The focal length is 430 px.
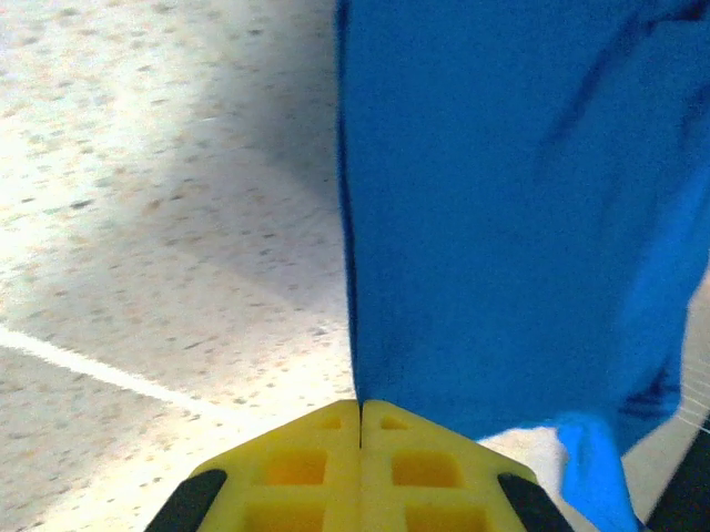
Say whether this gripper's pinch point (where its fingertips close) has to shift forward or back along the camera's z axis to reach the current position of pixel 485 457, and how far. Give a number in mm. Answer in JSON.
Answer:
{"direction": "back", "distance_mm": 26}

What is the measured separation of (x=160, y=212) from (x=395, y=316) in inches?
5.34

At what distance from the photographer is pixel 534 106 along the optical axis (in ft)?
0.853

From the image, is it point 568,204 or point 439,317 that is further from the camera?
point 568,204

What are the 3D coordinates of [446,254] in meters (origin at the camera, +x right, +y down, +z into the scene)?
(0.054, -0.007, 0.257)

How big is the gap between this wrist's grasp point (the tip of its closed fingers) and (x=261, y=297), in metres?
0.132

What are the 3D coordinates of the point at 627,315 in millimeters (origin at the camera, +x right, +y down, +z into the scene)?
(235, 43, 369)

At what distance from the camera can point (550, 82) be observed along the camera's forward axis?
261mm

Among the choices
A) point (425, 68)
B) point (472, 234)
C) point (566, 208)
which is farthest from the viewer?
point (566, 208)

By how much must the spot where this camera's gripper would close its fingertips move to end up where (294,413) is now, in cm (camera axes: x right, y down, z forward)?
(-3.6, 5.1, 15.3)

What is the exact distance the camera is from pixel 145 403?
0.198 meters

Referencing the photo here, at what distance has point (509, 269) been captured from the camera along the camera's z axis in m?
0.288

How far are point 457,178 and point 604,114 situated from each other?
0.133 m

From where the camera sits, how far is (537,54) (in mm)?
250

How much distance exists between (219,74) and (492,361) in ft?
0.812

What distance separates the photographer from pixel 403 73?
0.701 ft

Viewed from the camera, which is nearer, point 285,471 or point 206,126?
point 285,471

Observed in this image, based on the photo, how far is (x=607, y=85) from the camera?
28.8 centimetres

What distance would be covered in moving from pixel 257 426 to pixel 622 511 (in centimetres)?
40.7

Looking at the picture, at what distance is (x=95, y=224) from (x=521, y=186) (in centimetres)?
23.4

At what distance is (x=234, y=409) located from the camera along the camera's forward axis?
0.736ft

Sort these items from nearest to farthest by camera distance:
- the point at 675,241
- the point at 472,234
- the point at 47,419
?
the point at 47,419 < the point at 472,234 < the point at 675,241

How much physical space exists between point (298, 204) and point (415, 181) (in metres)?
0.066

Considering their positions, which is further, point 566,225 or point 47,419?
point 566,225

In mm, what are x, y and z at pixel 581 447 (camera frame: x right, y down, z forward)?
(223, 179, 420)

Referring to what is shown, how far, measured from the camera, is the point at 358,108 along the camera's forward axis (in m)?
0.209

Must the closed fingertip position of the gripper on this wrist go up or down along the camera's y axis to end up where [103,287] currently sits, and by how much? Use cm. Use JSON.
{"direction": "up", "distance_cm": 2.5}
